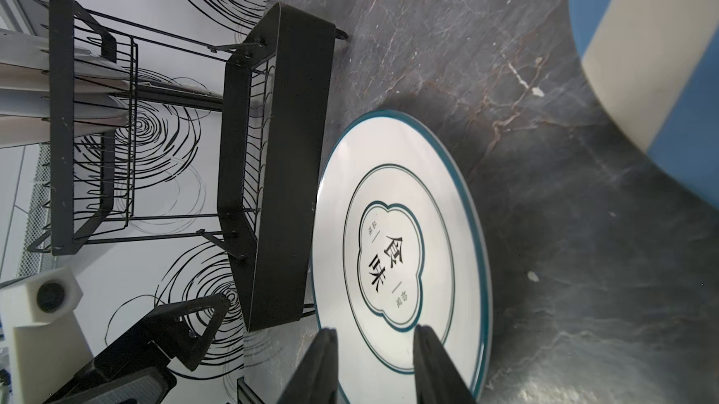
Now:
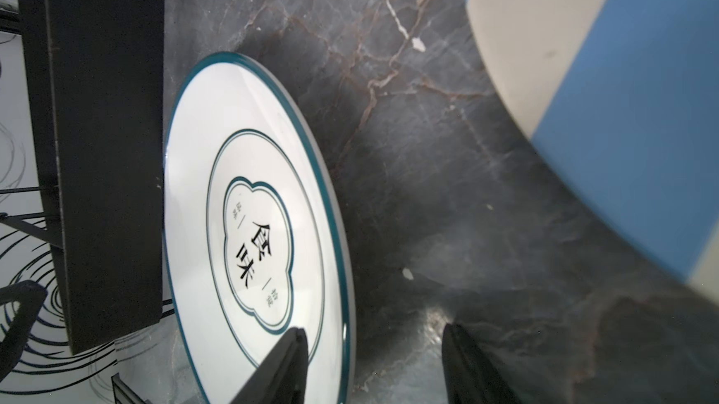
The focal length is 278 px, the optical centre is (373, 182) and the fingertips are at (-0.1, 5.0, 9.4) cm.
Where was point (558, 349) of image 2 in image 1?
[698, 343]
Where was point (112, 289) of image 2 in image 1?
[277, 285]
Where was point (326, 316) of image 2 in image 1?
[456, 314]
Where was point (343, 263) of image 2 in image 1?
[483, 263]
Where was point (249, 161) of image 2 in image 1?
[386, 188]
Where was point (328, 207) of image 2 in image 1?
[470, 217]
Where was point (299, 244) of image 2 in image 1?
[429, 252]
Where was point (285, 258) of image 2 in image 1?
[416, 265]
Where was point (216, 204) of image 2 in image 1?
[353, 224]
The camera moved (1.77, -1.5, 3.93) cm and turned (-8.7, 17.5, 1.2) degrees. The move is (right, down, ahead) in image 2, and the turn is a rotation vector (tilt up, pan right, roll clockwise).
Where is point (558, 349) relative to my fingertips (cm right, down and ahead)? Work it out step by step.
Match in image 1: (698, 343)
Lens distortion: small
Without the rotation = (698, 343) rotated by (8.7, -17.5, -1.2) degrees = (537, 258)
Parallax in y = 258 - 349 = -91 px
Pixels from centre = 258 - 182 = 76 px
Depth = (focal length * move down - pixels from centre * move ahead) / parallax = (278 * (-1.5) - 76 * 3.93) / (-91) = (-417 - 298.68) / (-91) = -715.68 / (-91) = 7.9 cm
Right of the camera ~ 5.3 cm
Down from the camera ~ 4.5 cm
Offset = (right, down, depth) - fingertips = (5.3, 4.5, 7.9) - (-0.1, 5.0, 9.4) = (5.4, -0.5, -1.5) cm
Is that point where the fingertips would close? no
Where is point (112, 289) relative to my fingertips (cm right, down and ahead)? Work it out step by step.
Match in image 1: (277, 285)
Lens distortion: small
Without the rotation = (277, 285) rotated by (8.7, -17.5, -1.2) degrees = (177, 255)
Parallax in x = 177 - 112 = 65 px
Pixels from centre = 177 - 373 = -196 px
Depth = (focal length * move right - pixels from centre * move ahead) / parallax = (278 * 1.77 - (-196) * 3.93) / 65 = (492.06 - (-770.28)) / 65 = 1262.34 / 65 = 19.4 cm
Right of the camera ~ -18.3 cm
Down from the camera ~ 7.0 cm
Offset = (right, down, depth) - fingertips = (-18.3, 7.0, 19.4) - (-0.1, 5.0, 9.4) = (-18.2, 2.0, 10.0) cm
Is that point where the fingertips would close? no
